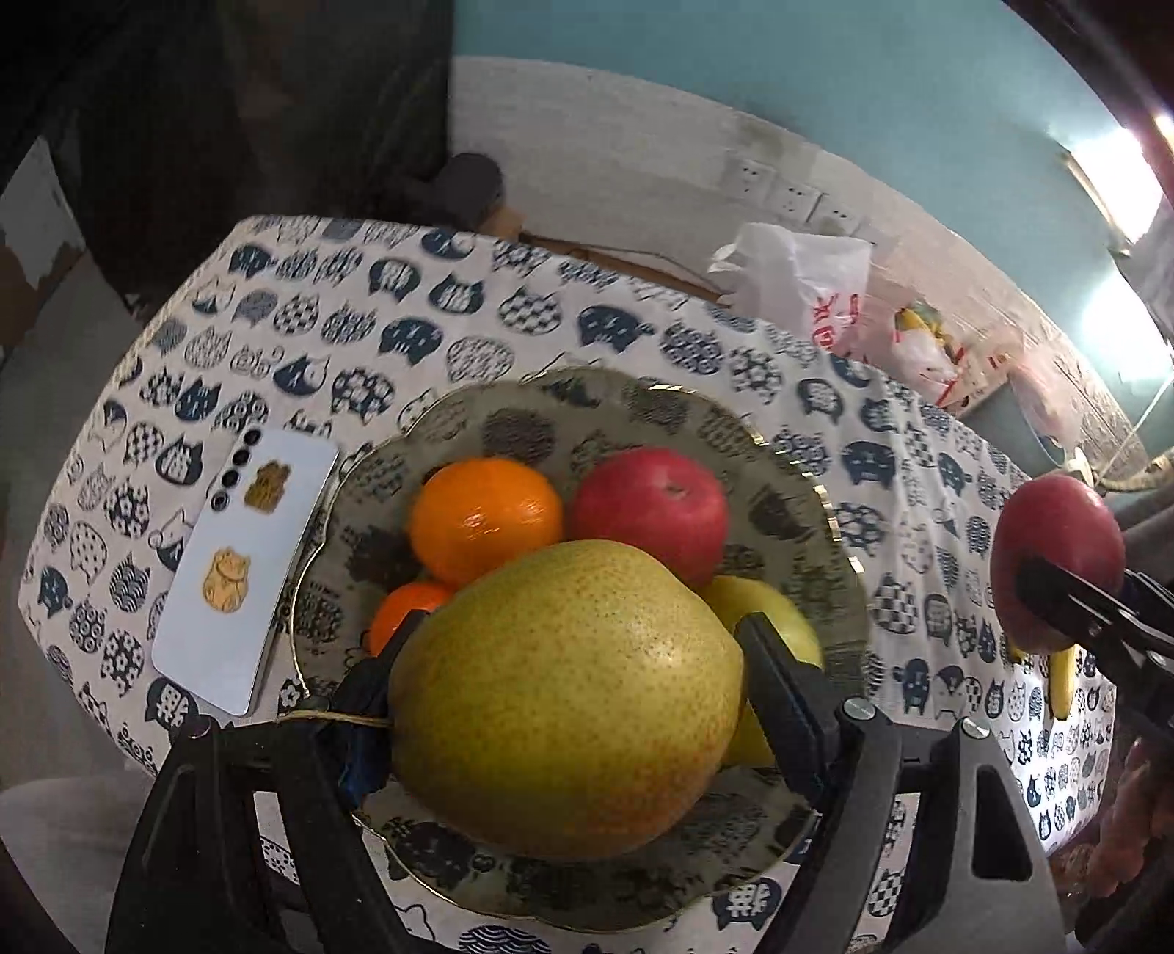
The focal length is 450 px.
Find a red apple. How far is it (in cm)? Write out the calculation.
Position in the image: (650, 498)
Opposite edges: (584, 479), (725, 536)
Span in pixels = √((725 - 584)² + (536 - 479)²) = 152 px
Actual span ≈ 6.5 cm
Distance from the camera = focal length · actual span / span in pixels = 450 · 6.5 / 152 = 19.2 cm
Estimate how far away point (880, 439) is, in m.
0.255
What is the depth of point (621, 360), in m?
0.268
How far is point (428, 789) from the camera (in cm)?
7.2
